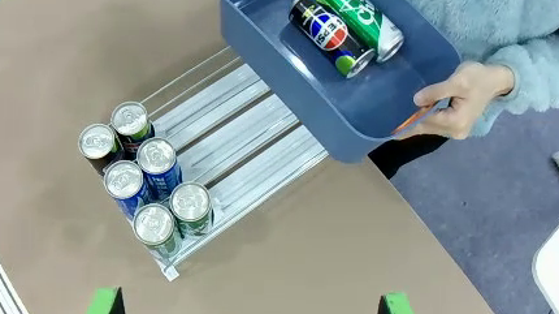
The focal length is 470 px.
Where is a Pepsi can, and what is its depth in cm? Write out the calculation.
Pixel: (157, 157)
Endpoints: (145, 175), (176, 158)
Apparent span = sqrt((176 - 145)^2 + (175 - 158)^2) = 35 px
Real span: about 4.6 cm
Distance from the camera = focal length * real span / apparent span = 470 * 4.6 / 35 = 61.8 cm
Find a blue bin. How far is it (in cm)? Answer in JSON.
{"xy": [319, 94], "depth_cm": 50.9}
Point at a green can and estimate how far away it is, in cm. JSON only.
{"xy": [365, 22], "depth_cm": 56.1}
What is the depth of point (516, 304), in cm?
160.4
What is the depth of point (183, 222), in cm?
58.7
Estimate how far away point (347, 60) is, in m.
0.569
